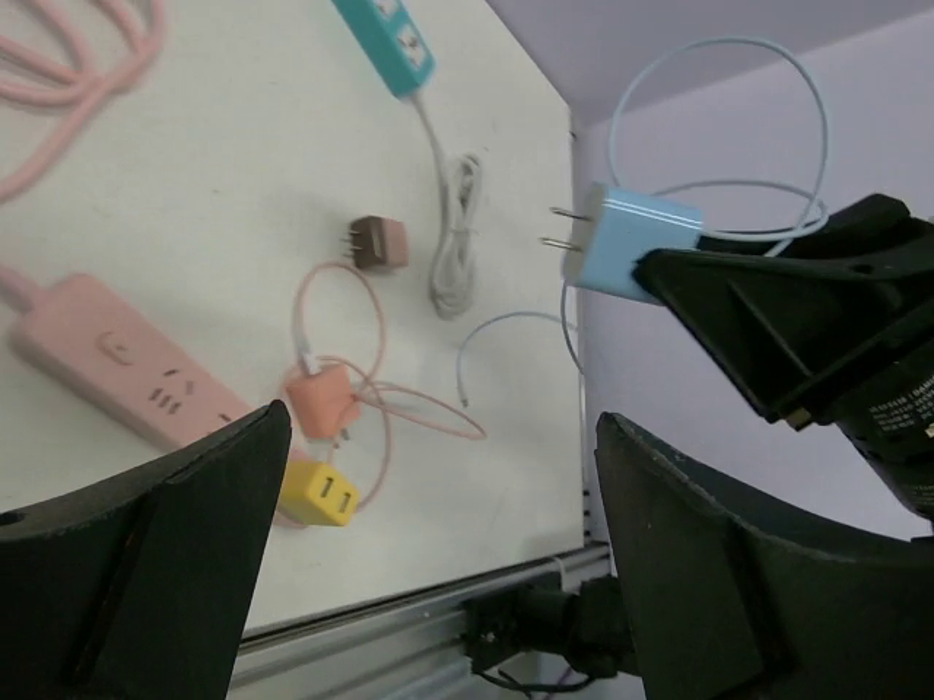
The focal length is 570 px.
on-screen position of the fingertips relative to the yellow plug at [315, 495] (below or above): above
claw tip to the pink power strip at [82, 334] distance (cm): 22
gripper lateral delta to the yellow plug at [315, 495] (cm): left: 8
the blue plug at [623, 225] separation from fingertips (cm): 12
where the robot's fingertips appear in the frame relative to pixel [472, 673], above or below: above
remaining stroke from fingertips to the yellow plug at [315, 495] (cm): 6
